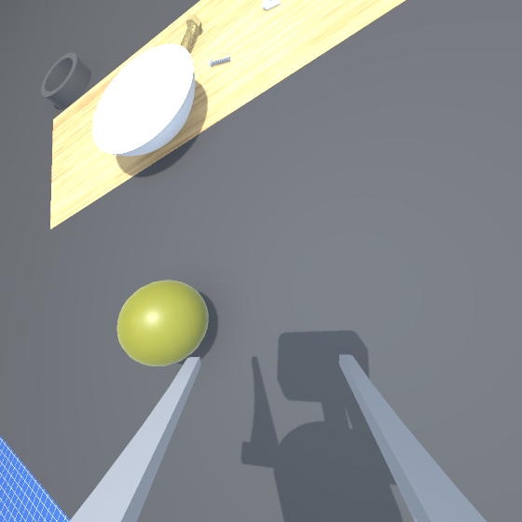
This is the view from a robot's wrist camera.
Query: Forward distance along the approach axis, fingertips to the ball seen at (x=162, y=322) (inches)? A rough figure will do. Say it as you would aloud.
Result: two inches
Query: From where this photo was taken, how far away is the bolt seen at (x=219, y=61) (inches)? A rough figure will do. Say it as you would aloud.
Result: eleven inches
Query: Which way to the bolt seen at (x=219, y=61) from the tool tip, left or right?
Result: left
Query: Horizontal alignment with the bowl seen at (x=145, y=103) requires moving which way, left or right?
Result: left
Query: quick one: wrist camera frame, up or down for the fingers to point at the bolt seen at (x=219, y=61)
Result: up
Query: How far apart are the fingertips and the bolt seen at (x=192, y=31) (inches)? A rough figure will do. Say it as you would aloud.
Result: seventeen inches
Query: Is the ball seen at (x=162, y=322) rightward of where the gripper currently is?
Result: no
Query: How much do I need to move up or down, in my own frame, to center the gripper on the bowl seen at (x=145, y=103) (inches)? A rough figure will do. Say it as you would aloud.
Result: up: eight inches
